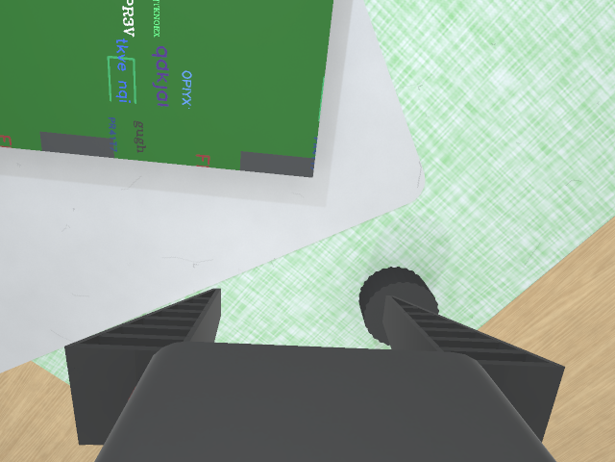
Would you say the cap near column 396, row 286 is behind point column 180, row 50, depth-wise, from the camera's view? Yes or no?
yes
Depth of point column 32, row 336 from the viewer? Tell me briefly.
Looks like 0.248 m.
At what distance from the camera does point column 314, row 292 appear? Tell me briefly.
Looks like 0.241 m.
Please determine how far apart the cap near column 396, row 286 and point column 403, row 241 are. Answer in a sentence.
They're about 0.030 m apart.
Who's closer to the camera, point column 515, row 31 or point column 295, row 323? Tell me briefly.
Looks like point column 515, row 31.
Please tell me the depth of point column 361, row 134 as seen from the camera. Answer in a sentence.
It's roughly 0.210 m from the lens.
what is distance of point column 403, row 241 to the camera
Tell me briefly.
0.231 m or so.
